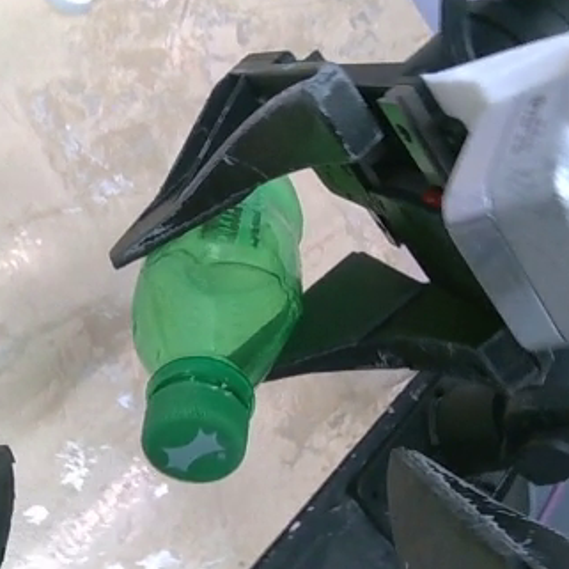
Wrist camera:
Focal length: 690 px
- Within the camera frame, is the bottle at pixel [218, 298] situated up or down from the green cap at pixel [199, 396]?
= up
- Moving forward 0.1 metres, would the gripper's fingertips stop short of the bottle? (yes/no)
= no
